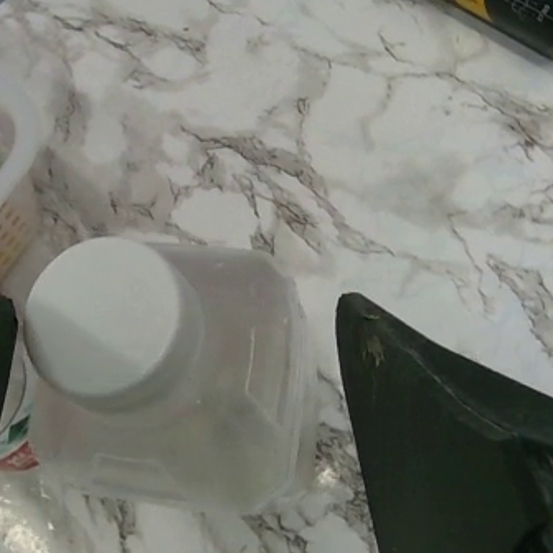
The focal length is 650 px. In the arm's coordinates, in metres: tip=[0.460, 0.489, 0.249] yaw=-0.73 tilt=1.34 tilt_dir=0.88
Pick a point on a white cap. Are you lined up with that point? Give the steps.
White cap: pixel (113, 314)
Where the gripper would land, going straight down: (172, 308)
Offset right in the picture ≈ -0.013 m
Offset up in the picture ≈ -0.002 m
Picture right, in the arm's axes = (cos(yaw), sin(yaw)) = (cos(-0.73), sin(-0.73)) = (0.745, -0.667)
Picture up, in the arm's axes = (-sin(yaw), cos(yaw)) = (0.667, 0.745)
Move = offset right × picture right + offset up × picture up = -0.013 × (0.745, -0.667) + (-0.002) × (0.667, 0.745) = (-0.011, 0.007) m
Goal = tip + move = (0.460, 0.489) + (-0.011, 0.007) = (0.449, 0.496) m
Distance to move = √((-0.011)² + 0.007²) = 0.013 m
Lined up (within 0.02 m)? 0.013 < 0.02, so yes
